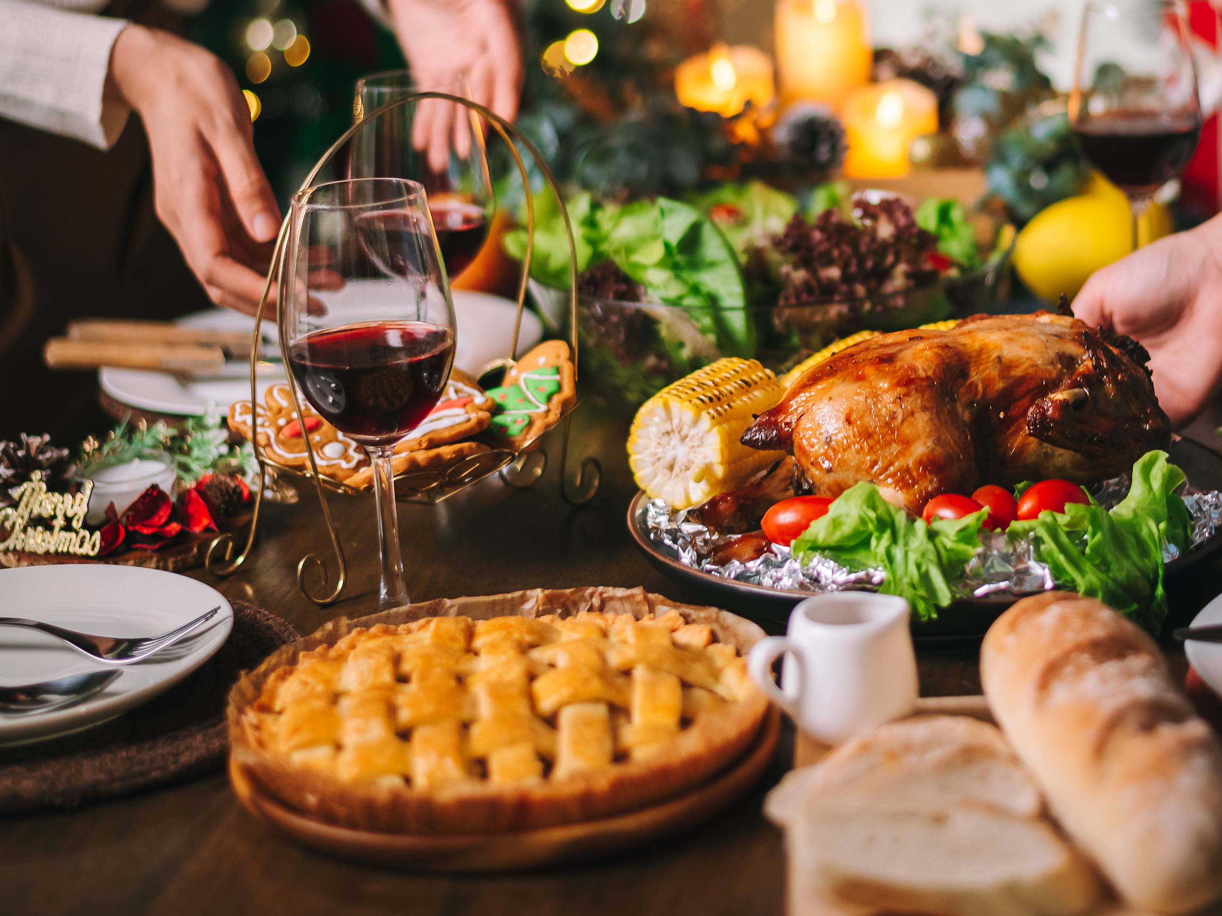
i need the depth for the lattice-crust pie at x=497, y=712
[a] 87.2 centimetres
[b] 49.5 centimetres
a
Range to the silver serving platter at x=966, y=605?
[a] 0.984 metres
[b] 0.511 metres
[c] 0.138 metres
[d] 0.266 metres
a
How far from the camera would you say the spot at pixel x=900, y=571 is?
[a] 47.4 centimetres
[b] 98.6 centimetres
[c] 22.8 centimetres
b
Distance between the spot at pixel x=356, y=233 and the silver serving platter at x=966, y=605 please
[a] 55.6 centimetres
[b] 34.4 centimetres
b
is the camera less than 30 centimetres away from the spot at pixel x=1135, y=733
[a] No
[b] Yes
a
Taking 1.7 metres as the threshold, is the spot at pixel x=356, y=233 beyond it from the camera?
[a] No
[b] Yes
a
